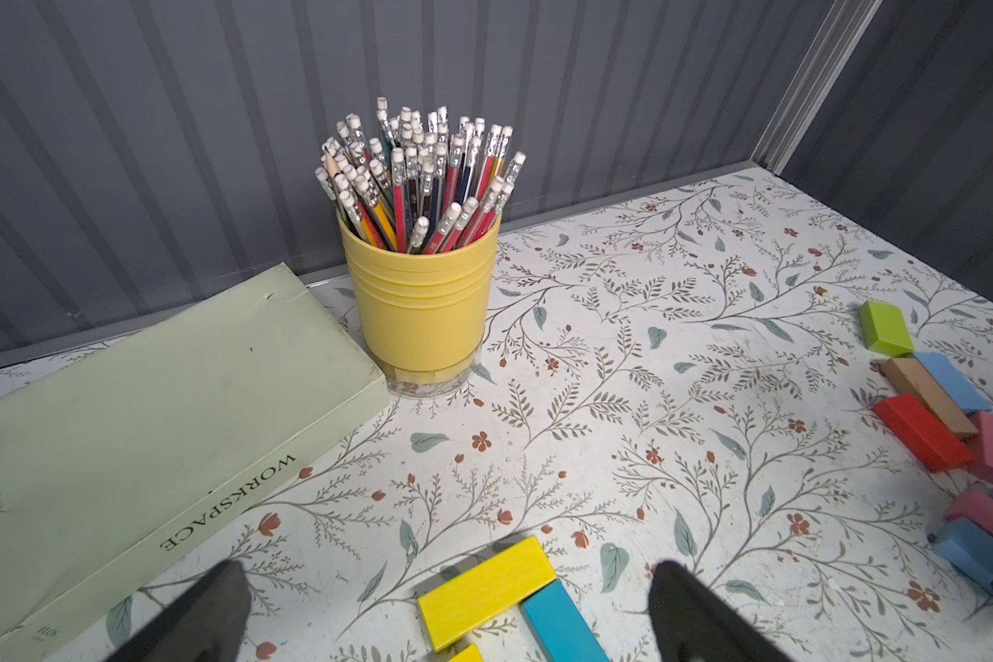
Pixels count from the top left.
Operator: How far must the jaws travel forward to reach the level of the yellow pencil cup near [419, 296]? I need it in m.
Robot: 0.203
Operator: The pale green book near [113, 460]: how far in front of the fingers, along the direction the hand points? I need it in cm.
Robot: 16.6
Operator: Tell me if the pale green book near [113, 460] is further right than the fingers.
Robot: no
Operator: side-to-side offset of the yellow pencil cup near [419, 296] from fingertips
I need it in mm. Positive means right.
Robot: -18
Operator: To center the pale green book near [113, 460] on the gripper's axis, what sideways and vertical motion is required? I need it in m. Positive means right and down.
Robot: (-0.233, 0.116)
